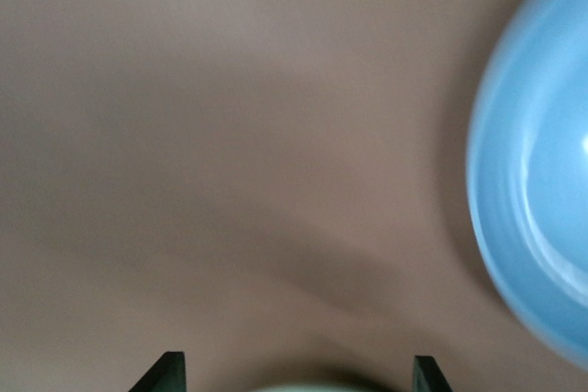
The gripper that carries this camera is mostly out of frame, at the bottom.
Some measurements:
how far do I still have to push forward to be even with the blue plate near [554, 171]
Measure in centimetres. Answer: 1.6 cm
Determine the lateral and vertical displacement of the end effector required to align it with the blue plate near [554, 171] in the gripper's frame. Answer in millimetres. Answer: Right by 113 mm; up by 86 mm
